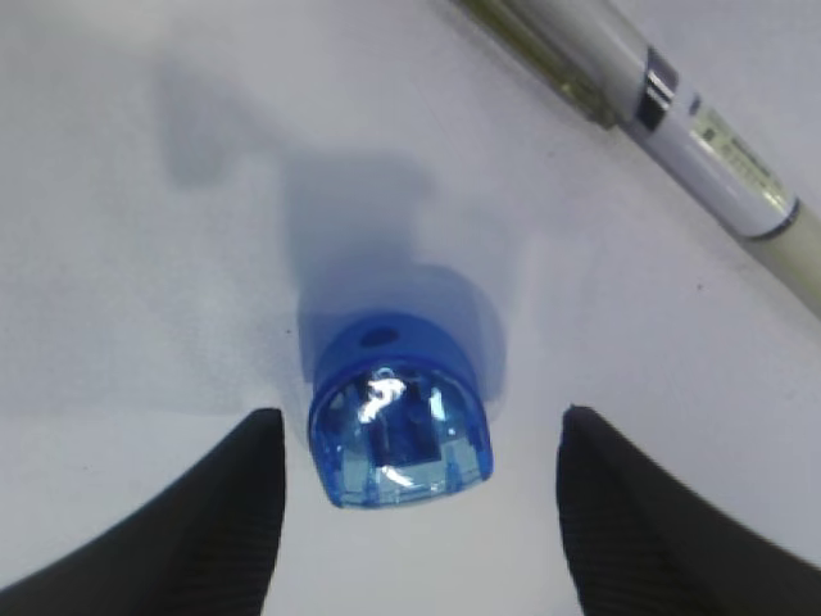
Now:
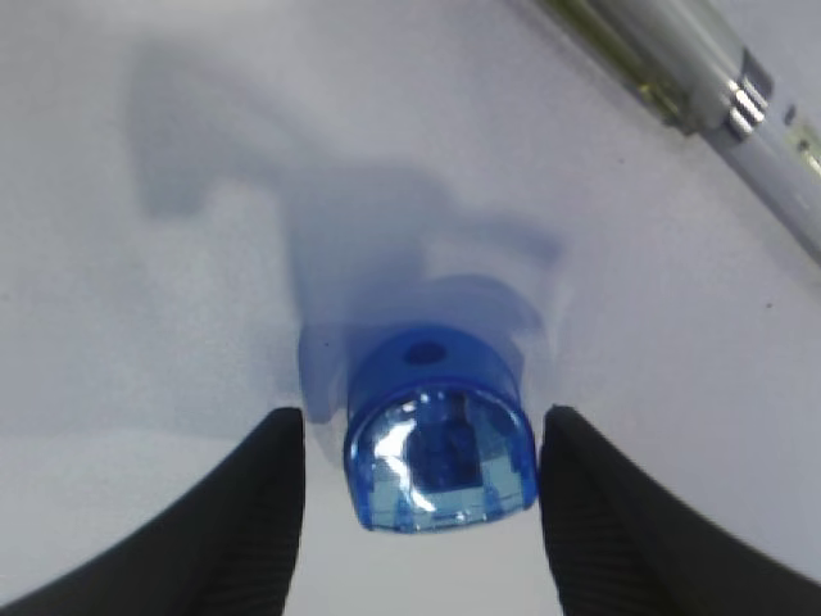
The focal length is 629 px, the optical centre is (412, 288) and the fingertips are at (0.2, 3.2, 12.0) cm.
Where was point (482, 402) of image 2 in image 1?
[435, 380]
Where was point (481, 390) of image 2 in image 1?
[433, 369]
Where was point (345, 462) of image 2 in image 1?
[310, 443]
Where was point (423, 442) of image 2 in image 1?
[384, 420]
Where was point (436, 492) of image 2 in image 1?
[400, 468]
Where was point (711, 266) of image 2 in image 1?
[644, 252]
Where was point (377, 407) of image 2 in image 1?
[336, 385]
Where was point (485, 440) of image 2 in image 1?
[441, 416]
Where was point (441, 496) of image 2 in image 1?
[405, 471]
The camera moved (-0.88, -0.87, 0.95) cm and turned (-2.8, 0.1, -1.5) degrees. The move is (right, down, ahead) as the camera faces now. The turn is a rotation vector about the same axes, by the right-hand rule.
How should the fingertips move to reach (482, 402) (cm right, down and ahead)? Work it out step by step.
Same point in image 1: (435, 380)
Lens distortion: small
Without the rotation = (435, 380) rotated by (2.8, -0.1, 1.5) degrees = (432, 349)
Shift in y = 349 - 402 = -53 px
Pixels from centre = 349 - 288 = 61 px
Depth = (focal length * move down - pixels from centre * move ahead) / shift = (629 * (-0.87) - 61 * 0.95) / (-53) = (-547.23 - 57.95) / (-53) = -605.18 / (-53) = 11.4 cm
Right of the camera = (x - centre x) * depth / focal length = (482 - 412) * 11.4 / 629 = 1.3 cm
Down from the camera = (y - centre y) * depth / focal length = (402 - 288) * 11.4 / 629 = 2.1 cm
From the fingertips = (right, down, depth) - fingertips = (1.3, 2.1, 11.4) - (0.2, 3.2, 12.0) = (1.1, -1.1, -0.6) cm
Between the fingers? maybe
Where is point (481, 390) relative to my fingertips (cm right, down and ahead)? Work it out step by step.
Same point in image 1: (433, 369)
Lens distortion: small
Without the rotation = (433, 369) rotated by (2.8, -0.1, 1.5) degrees = (430, 338)
Shift in y = 338 - 390 = -52 px
Pixels from centre = 338 - 288 = 50 px
Depth = (focal length * move down - pixels from centre * move ahead) / shift = (629 * (-0.87) - 50 * 0.95) / (-52) = (-547.23 - 47.5) / (-52) = -594.73 / (-52) = 11.4 cm
Right of the camera = (x - centre x) * depth / focal length = (481 - 412) * 11.4 / 629 = 1.3 cm
Down from the camera = (y - centre y) * depth / focal length = (390 - 288) * 11.4 / 629 = 1.8 cm
From the fingertips = (right, down, depth) - fingertips = (1.3, 1.8, 11.4) - (0.2, 3.2, 12.0) = (1.1, -1.4, -0.6) cm
Between the fingers? maybe
